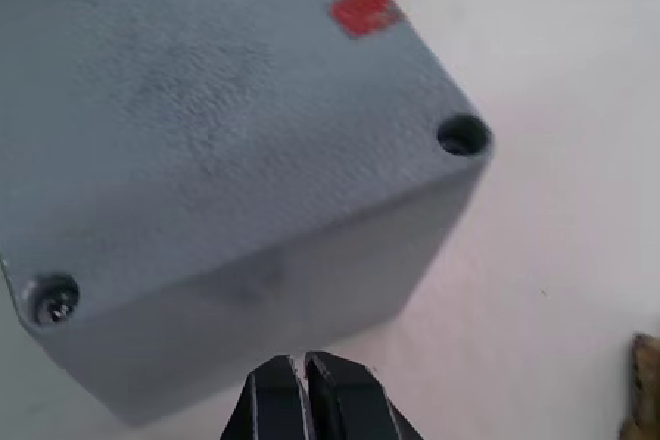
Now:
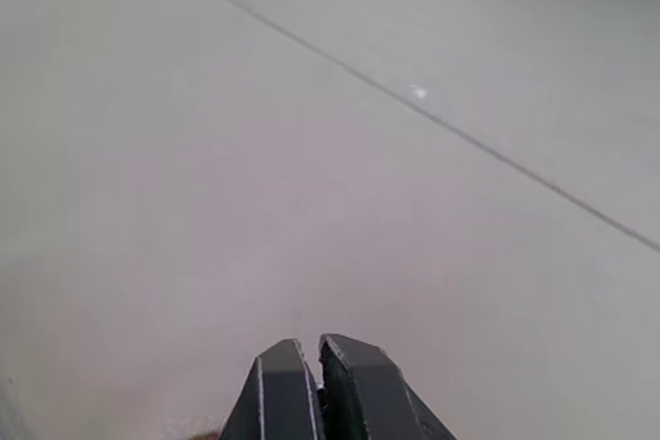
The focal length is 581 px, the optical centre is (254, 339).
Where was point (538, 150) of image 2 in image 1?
out of view
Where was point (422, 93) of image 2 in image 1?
out of view
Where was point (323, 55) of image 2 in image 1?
out of view
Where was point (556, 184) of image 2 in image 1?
out of view
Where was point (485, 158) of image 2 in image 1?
out of view
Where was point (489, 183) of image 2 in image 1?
out of view
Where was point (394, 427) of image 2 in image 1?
on the gripper
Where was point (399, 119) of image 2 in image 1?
out of view
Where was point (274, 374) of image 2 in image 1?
on the gripper
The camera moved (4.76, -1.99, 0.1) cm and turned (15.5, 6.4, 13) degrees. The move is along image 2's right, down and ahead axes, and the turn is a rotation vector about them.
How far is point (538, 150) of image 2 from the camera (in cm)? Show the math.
Match in image 1: out of view, so can't triangulate
Depth ≈ 21.9 cm
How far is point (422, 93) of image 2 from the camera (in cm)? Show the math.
Match in image 1: out of view, so can't triangulate
Depth ≈ 24.2 cm
